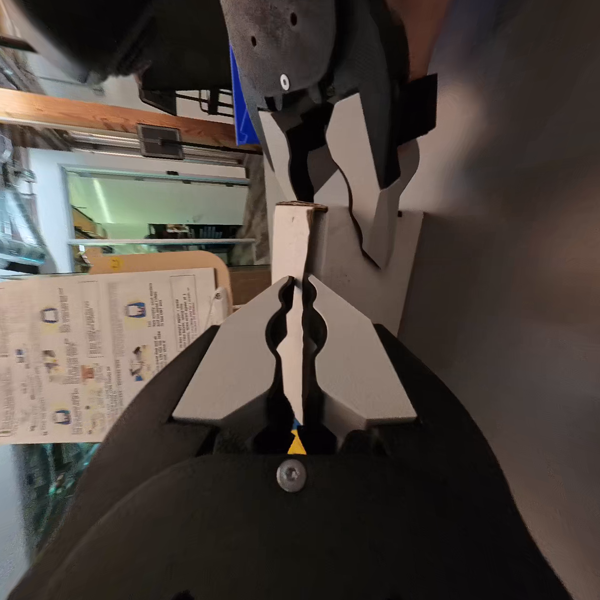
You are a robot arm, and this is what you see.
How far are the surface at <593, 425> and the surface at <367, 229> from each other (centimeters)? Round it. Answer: ~14cm
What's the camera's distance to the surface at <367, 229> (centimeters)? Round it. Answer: ~15cm
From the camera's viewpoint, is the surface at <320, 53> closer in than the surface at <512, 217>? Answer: Yes
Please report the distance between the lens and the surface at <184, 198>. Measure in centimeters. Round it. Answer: ~406cm
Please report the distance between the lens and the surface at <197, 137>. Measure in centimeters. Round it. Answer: ~255cm
